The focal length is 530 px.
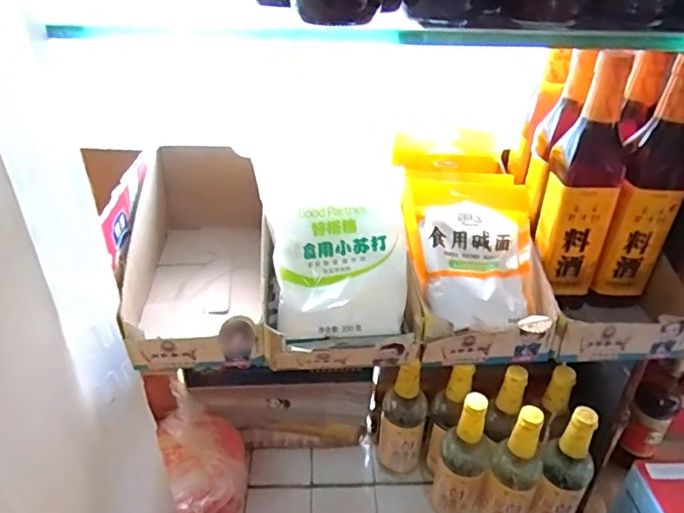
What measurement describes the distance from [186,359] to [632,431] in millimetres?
702

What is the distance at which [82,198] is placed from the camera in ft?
1.323

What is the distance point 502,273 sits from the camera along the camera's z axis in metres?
0.533

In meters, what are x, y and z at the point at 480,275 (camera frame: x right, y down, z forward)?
(0.138, 0.019, 0.524)

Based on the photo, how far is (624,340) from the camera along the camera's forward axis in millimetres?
500

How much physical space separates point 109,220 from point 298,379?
1.325 ft

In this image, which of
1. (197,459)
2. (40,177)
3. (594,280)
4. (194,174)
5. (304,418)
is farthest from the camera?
(304,418)

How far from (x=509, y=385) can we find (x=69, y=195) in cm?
58.3

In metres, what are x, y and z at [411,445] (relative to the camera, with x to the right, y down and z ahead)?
(0.105, 0.285, 0.797)

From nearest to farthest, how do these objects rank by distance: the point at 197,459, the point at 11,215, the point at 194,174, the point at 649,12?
1. the point at 11,215
2. the point at 649,12
3. the point at 194,174
4. the point at 197,459

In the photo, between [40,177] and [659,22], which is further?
[659,22]

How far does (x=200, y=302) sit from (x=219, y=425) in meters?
0.316

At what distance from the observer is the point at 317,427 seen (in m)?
0.852

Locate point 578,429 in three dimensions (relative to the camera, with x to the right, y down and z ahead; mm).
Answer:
(296, 216, 659)

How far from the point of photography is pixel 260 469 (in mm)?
860

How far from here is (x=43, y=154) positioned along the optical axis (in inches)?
13.79

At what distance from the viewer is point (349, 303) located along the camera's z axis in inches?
20.00

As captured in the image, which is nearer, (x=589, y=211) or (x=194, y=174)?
(x=589, y=211)

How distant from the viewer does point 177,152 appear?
2.127ft

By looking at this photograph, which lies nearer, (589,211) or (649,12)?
(649,12)

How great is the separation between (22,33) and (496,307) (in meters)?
0.436

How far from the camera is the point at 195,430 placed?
786 mm

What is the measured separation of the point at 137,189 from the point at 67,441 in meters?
0.292
